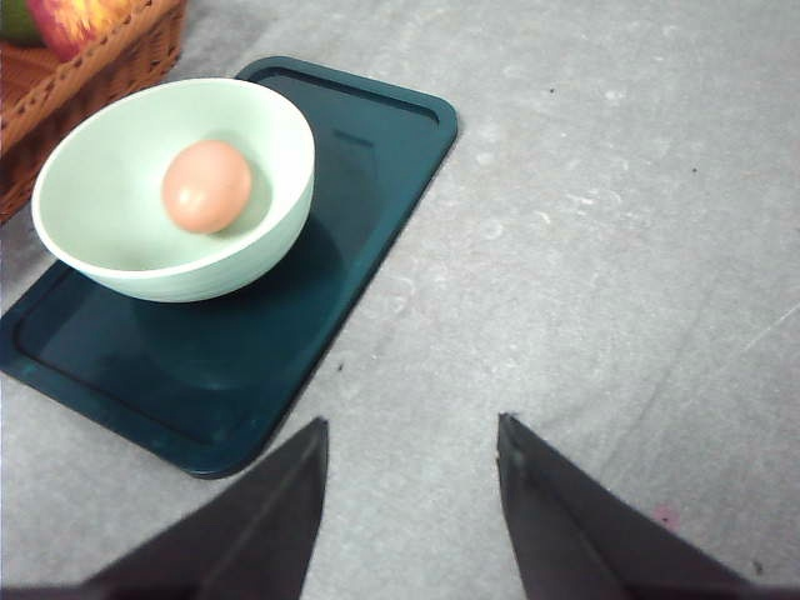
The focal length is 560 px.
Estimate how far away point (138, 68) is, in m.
0.378
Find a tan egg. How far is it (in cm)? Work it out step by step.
Position in the image: (206, 184)
Edges: (185, 229), (228, 144)
Size in the image = sqrt((228 - 185)^2 + (229 - 144)^2) = 95 px
Actual size ≈ 5.3 cm
Distance from the camera = focal length * actual size / size in the image = 560 * 5.3 / 95 = 31.2 cm
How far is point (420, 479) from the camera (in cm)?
25.1
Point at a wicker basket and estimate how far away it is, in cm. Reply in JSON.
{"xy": [51, 94], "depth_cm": 31.1}
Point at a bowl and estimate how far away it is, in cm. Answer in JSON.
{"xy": [101, 218], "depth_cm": 29.5}
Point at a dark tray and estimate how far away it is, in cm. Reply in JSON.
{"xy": [198, 380], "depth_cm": 27.7}
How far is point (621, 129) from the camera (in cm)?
36.0
